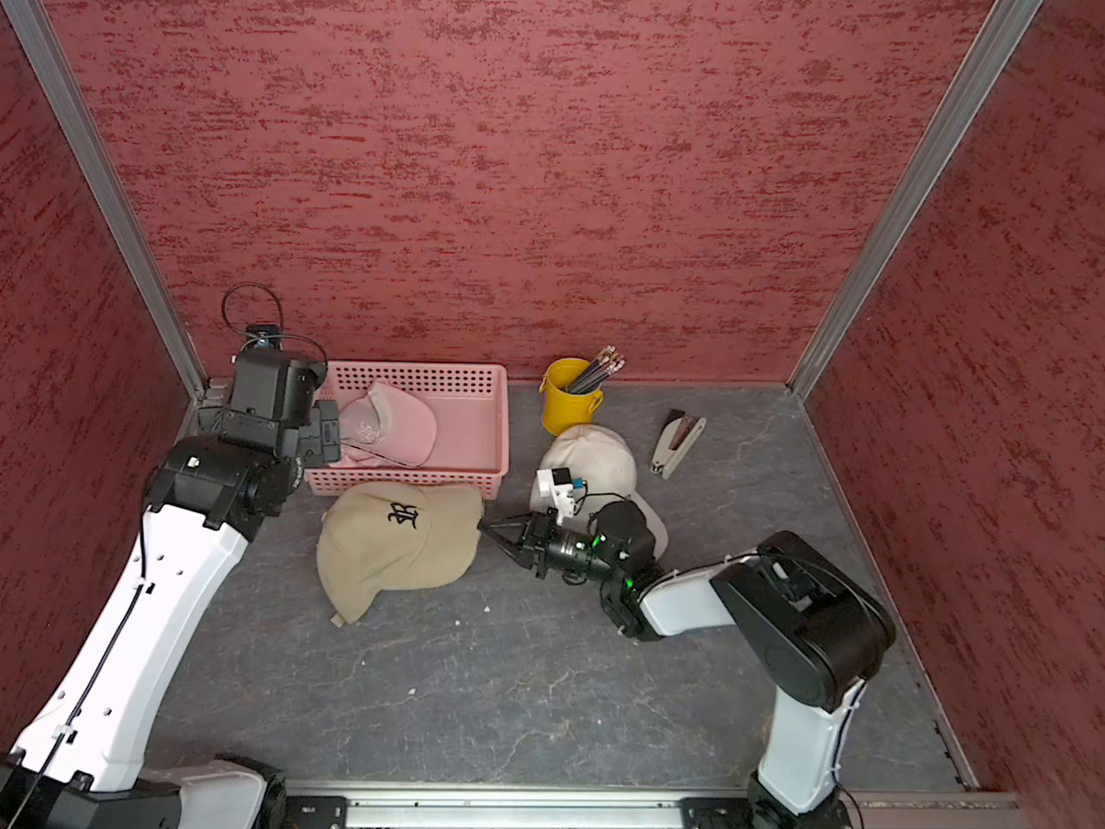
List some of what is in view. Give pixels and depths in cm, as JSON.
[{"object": "pink cloth in basket", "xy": [385, 427], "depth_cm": 113.5}, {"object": "yellow pencil cup", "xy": [564, 409], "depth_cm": 110.1}, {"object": "beige stapler", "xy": [677, 435], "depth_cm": 112.7}]
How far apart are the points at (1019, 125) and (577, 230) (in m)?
0.559
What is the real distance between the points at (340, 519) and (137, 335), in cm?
51.2
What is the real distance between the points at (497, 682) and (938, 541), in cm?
66.7
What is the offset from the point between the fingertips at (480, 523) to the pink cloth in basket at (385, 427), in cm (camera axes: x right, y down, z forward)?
-16.7, -13.7, 27.1
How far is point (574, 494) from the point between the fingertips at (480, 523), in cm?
13.6
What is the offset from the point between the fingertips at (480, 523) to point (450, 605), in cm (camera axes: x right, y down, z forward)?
-4.3, 13.2, 7.7
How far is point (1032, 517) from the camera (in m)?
0.756
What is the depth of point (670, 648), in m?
0.907
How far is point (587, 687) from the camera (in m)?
0.869
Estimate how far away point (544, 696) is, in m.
0.863
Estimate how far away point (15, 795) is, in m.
0.407
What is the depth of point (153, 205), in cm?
98.4
